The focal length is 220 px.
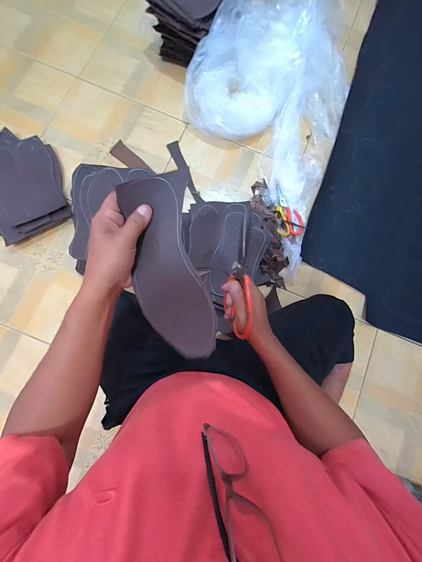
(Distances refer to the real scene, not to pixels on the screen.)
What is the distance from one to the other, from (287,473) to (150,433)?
0.500 feet

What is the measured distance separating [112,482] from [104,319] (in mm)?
172

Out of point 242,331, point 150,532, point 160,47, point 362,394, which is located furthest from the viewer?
point 160,47

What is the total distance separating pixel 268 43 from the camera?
685mm

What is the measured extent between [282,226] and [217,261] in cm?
23.5

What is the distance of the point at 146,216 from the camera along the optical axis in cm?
29.0

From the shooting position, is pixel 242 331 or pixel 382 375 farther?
pixel 382 375

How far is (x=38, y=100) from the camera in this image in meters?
0.707

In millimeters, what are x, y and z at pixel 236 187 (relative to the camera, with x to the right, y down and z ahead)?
(83, -304, 708)

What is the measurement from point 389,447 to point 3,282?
46.11 inches

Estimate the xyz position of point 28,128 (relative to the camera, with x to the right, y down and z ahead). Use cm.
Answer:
(-56.6, -47.3, 67.4)

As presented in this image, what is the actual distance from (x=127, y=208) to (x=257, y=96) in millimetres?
690

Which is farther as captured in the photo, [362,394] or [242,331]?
[362,394]

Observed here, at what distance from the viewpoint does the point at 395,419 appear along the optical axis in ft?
2.037

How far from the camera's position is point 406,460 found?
60.0 cm

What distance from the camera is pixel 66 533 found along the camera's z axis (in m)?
0.159

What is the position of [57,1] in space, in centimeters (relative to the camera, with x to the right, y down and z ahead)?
(-54.0, -98.5, 76.8)

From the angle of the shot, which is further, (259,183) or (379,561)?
(259,183)

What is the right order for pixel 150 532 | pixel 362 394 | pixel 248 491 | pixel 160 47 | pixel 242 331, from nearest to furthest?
pixel 150 532, pixel 248 491, pixel 242 331, pixel 362 394, pixel 160 47

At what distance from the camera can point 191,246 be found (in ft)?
2.119

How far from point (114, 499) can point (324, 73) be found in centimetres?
111.6

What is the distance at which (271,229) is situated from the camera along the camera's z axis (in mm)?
661

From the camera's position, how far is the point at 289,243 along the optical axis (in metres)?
0.658
